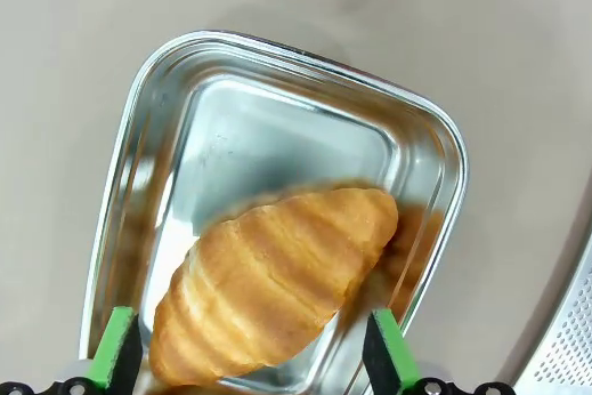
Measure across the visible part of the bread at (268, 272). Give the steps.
Actual size ~ 6.7 cm
Endpoints: (250, 209), (293, 355)
Size in pixels = sqrt((293 - 250)**2 + (355 - 209)**2) = 152 px
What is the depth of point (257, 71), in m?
0.17
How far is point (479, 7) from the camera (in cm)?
17.4
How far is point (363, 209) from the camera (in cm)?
17.3
